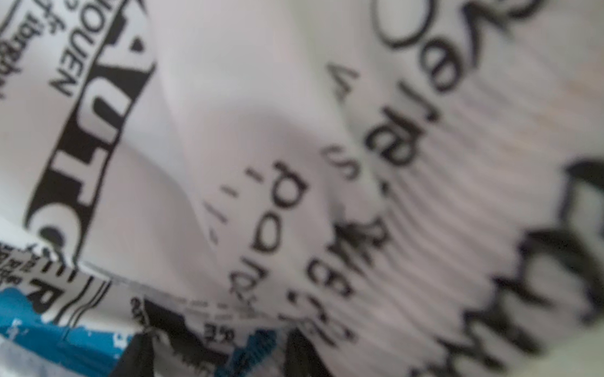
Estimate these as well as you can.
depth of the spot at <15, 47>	67 millimeters
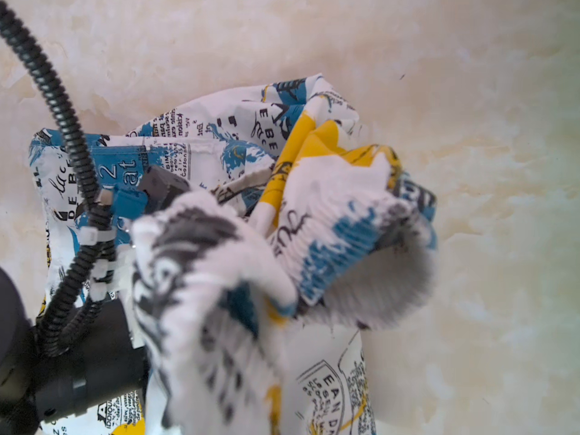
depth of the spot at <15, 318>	98 millimeters
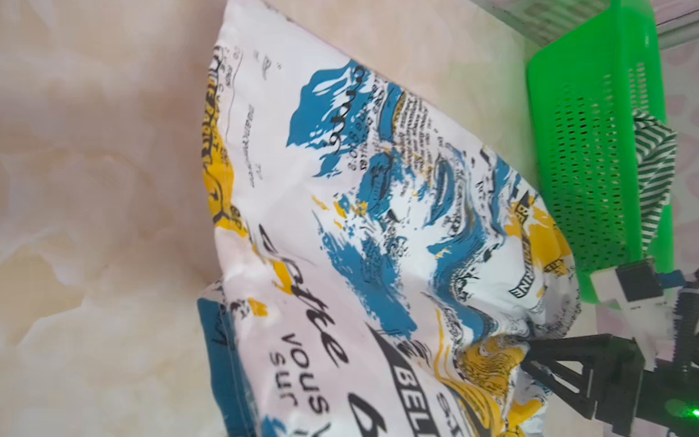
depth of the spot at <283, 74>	217 millimeters
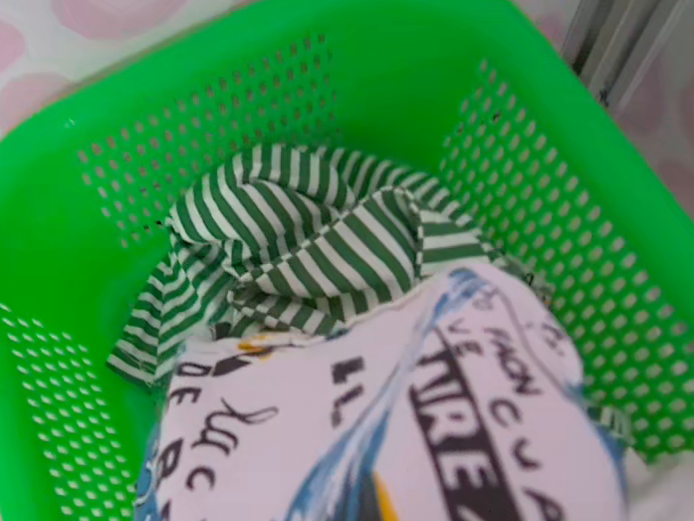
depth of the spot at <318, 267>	307 millimeters
